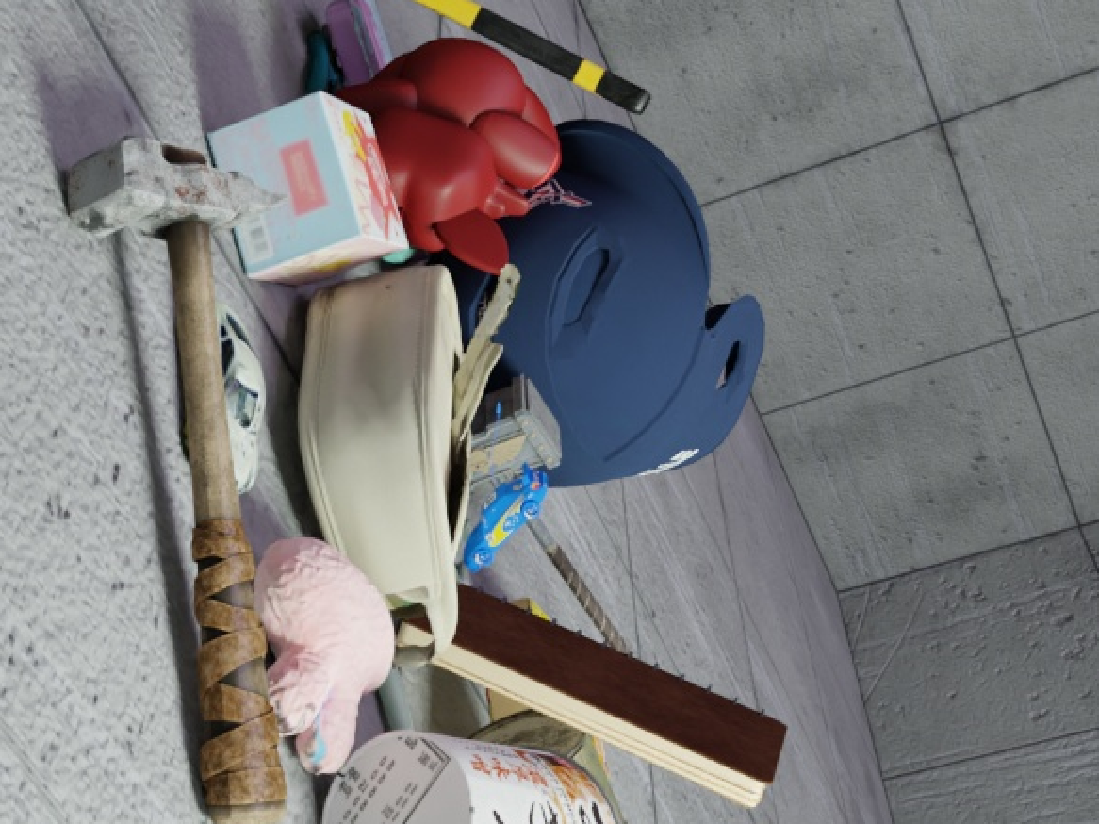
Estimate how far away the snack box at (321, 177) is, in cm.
104.7
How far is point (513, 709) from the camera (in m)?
1.189
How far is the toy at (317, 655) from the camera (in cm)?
85.2
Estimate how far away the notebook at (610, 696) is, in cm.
105.5
